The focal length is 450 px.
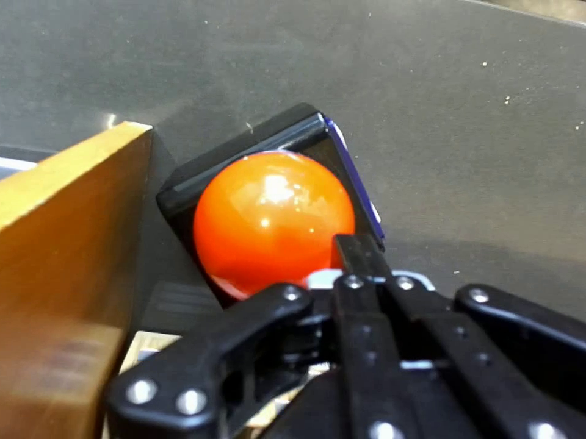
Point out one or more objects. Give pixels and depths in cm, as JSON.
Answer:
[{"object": "wooden panel", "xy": [37, 286], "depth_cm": 14.8}]

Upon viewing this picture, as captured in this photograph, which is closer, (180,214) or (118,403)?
(118,403)

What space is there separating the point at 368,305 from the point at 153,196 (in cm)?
24.4

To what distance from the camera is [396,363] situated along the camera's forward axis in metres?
0.088

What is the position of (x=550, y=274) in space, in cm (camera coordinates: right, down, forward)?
(20.9, 4.5, 37.3)

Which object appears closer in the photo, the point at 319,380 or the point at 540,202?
the point at 319,380

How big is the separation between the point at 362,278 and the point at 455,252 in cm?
25.3

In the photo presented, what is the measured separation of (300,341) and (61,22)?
0.902 ft

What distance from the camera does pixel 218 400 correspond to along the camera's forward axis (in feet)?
0.283

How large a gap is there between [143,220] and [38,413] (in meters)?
0.175

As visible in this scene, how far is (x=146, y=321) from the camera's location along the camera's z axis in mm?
360

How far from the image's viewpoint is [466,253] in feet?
1.185

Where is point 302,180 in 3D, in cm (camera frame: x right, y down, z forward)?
(0.4, -1.7, 20.1)

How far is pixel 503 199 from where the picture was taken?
0.348m

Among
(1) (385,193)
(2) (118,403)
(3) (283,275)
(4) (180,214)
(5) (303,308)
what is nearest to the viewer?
(2) (118,403)

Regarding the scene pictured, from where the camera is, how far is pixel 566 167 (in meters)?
0.344

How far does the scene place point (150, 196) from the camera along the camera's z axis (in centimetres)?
32.5

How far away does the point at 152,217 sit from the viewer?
0.331 metres
